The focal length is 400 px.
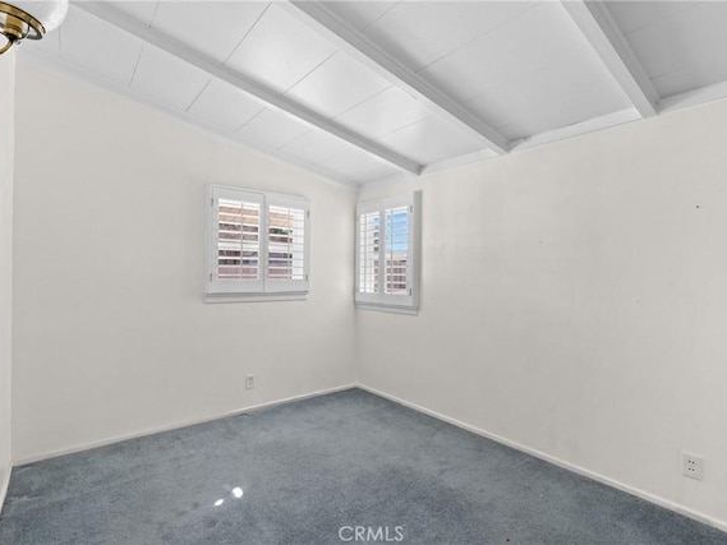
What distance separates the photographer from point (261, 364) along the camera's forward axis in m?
3.50

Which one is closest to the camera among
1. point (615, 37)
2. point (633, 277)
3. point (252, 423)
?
point (615, 37)

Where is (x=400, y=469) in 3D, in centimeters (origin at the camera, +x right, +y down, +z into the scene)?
(23, 121, 246)

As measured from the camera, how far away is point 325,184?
392 centimetres

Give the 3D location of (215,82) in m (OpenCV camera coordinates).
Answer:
(-0.94, -1.20, 2.51)

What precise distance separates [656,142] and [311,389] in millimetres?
3236

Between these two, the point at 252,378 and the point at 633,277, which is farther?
the point at 252,378

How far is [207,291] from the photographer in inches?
124

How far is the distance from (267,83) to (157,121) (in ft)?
3.48

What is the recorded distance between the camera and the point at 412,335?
11.7 feet

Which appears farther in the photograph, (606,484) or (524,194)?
(524,194)

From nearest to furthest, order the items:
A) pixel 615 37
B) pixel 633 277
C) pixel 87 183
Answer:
pixel 615 37 < pixel 633 277 < pixel 87 183

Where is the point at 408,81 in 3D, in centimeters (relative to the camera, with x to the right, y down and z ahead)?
(24, -102, 213)

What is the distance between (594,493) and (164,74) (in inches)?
139

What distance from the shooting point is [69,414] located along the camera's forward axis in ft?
8.46

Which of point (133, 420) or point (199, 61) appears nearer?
point (199, 61)

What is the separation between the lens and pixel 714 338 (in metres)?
1.97

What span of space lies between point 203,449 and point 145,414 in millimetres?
585

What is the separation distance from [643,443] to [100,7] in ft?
11.8

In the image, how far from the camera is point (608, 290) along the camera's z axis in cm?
233

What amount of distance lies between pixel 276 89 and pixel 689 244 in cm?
245

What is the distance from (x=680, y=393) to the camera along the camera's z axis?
2069 mm

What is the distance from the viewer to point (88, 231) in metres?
2.64
